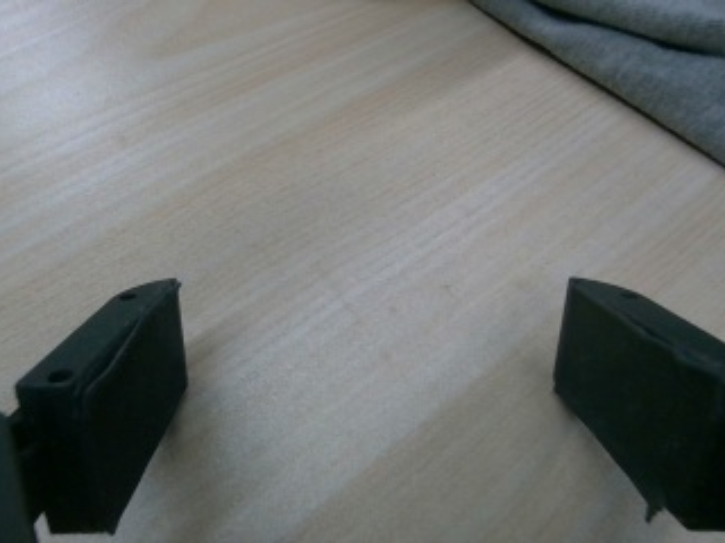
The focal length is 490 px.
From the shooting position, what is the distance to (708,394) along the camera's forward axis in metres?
0.063

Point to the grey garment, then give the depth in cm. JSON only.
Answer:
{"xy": [689, 78], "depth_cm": 13.9}

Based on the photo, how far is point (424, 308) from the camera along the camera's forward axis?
4.48 inches

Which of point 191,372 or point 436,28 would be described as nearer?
point 191,372

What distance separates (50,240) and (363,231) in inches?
2.96

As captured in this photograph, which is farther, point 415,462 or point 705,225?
point 705,225

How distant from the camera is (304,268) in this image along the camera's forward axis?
116mm

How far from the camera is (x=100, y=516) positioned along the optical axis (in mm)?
61

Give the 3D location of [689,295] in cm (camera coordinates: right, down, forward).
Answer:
(7.8, 0.6, 12.1)

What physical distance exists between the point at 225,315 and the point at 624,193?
108 millimetres

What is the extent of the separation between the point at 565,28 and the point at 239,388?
0.466 feet

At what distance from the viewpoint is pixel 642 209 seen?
13.3 centimetres

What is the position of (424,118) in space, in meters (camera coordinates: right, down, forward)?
(0.018, -0.044, 0.142)

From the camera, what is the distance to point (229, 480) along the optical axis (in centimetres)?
9.2

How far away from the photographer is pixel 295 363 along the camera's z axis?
10.5cm

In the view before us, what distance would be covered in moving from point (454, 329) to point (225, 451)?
0.055 metres

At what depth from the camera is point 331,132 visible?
13.7cm

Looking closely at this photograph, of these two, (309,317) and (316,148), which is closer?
(309,317)
